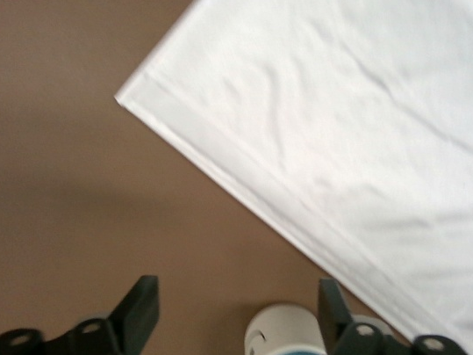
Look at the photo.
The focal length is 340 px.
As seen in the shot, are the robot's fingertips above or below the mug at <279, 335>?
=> above
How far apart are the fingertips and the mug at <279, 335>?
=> 18.2cm
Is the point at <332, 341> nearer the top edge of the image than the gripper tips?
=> no
